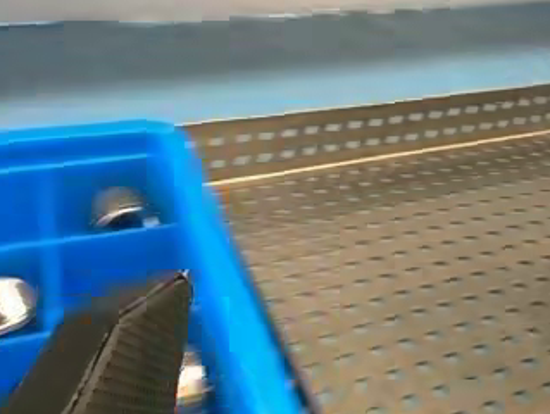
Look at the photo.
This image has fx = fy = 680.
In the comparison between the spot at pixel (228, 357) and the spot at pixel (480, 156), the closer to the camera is the spot at pixel (228, 357).
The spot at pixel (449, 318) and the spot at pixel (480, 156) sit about 0.167 m from each other.
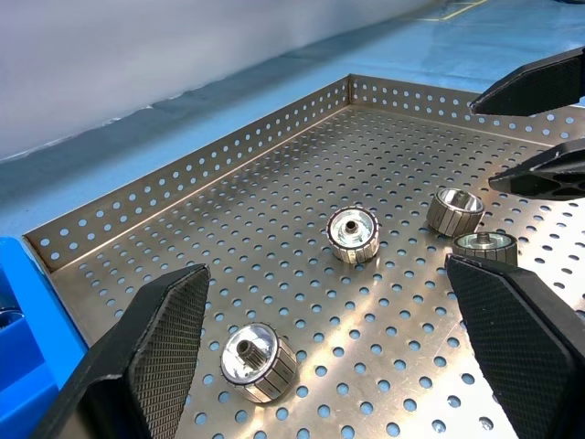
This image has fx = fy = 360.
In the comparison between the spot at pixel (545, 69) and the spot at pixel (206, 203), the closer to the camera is the spot at pixel (545, 69).
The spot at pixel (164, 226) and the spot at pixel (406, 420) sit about 0.238 m from each other.
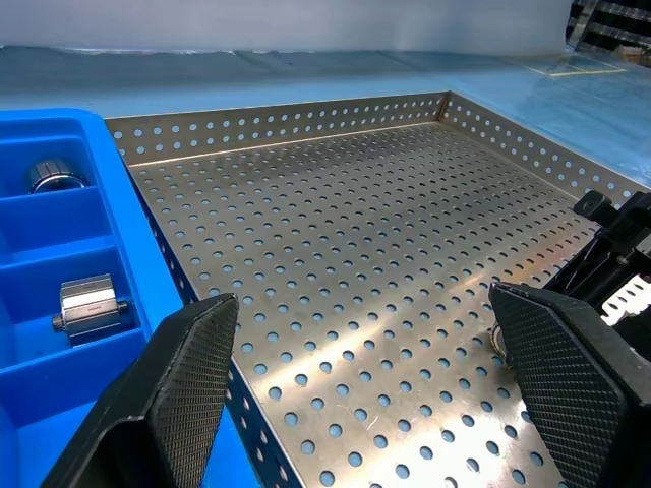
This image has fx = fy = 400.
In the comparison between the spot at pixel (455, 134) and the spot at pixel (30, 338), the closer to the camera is the spot at pixel (30, 338).
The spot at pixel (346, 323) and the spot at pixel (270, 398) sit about 0.064 m from each other.
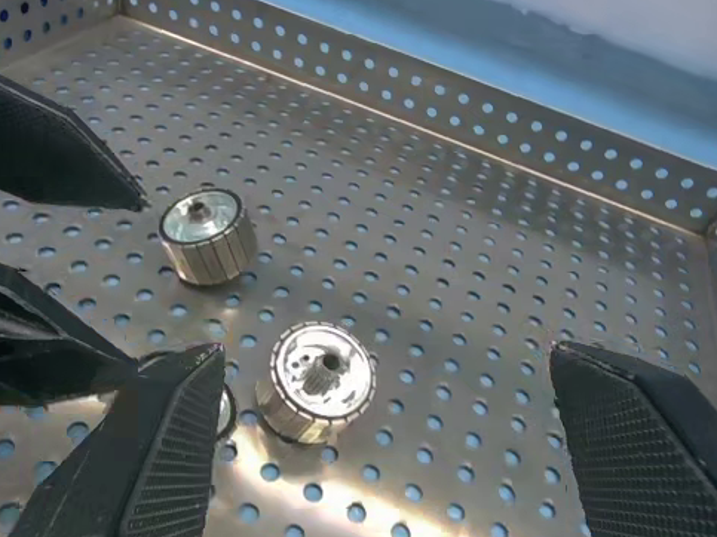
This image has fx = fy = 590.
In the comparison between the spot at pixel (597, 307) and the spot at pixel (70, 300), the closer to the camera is the spot at pixel (70, 300).
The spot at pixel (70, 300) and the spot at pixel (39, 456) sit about 0.066 m from each other.
